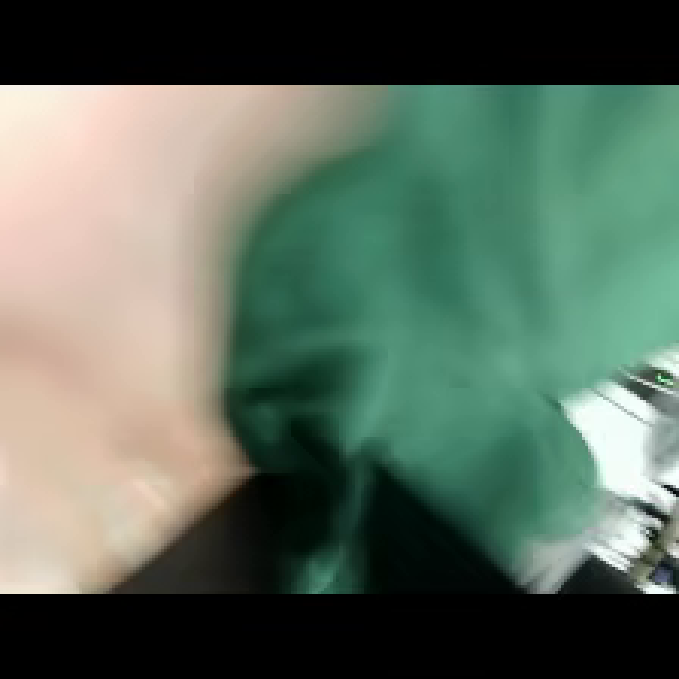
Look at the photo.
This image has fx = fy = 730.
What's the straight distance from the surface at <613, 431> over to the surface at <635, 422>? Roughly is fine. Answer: ~50 mm
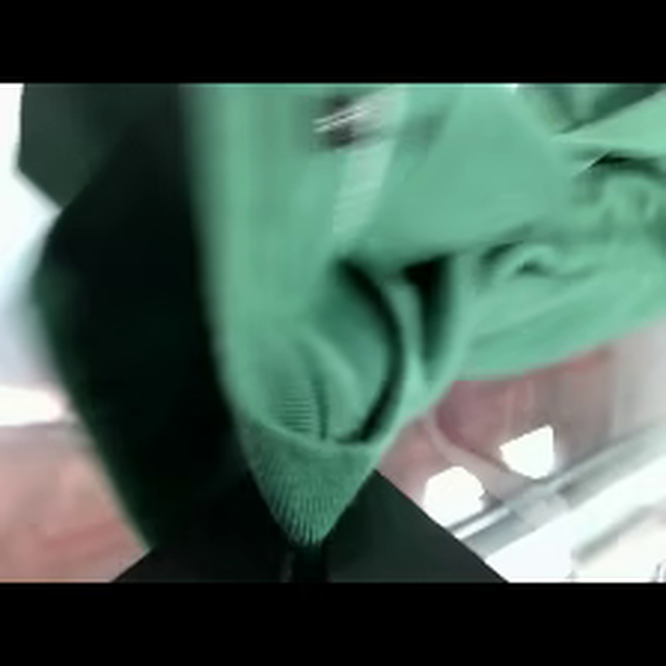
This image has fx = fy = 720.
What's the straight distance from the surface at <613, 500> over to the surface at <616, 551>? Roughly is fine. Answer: ~68 mm
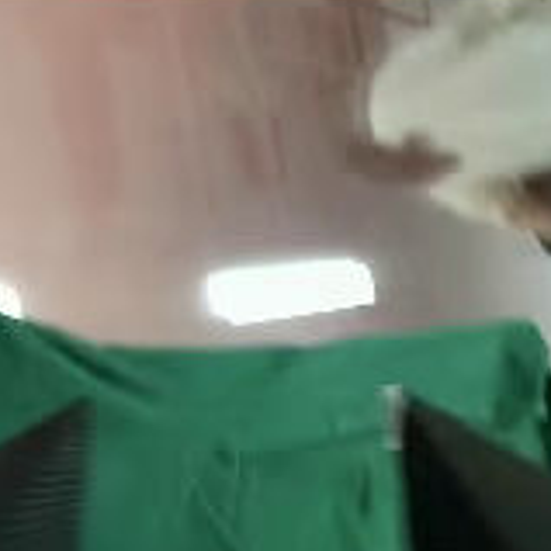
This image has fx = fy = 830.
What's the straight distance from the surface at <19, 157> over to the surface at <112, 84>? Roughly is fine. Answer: ~75 mm
